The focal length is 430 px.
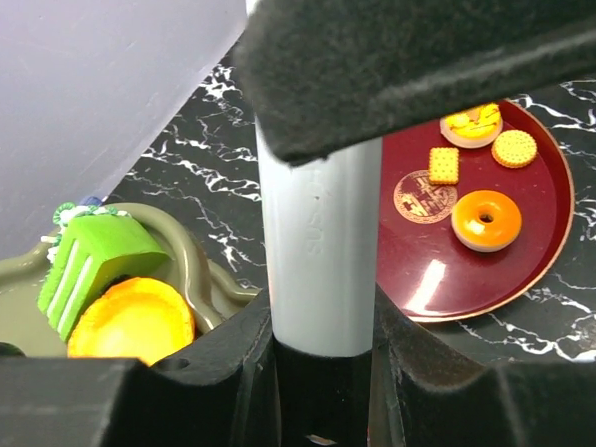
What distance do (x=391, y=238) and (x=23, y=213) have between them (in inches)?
17.88

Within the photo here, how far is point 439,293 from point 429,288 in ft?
0.038

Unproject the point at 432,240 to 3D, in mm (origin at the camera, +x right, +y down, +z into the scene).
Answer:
(148, 19, 463)

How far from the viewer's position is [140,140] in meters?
0.636

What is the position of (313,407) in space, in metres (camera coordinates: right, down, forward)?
(0.003, 0.037, 0.087)

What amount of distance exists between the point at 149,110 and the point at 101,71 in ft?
0.270

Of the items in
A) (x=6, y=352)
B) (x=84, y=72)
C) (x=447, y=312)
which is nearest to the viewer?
(x=6, y=352)

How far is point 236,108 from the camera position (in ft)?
2.066

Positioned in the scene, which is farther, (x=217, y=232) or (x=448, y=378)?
(x=217, y=232)

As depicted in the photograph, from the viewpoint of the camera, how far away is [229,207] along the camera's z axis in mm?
556

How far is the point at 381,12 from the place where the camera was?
3.8cm

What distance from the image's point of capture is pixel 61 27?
0.516m

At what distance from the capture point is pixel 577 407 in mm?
30

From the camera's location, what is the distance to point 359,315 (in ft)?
0.255

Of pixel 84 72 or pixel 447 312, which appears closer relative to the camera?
pixel 447 312

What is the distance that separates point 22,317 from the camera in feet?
0.836

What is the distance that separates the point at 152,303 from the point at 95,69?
0.457 metres

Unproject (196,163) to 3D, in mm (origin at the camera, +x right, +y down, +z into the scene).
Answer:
(-136, -81, 603)

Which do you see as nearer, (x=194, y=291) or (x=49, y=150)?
(x=194, y=291)

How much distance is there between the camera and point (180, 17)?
0.621 m

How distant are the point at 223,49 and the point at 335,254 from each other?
0.690 metres

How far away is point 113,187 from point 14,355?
1.518 feet

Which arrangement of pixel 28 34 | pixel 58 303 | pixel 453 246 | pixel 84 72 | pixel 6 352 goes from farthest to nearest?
pixel 84 72 > pixel 28 34 > pixel 453 246 > pixel 58 303 > pixel 6 352
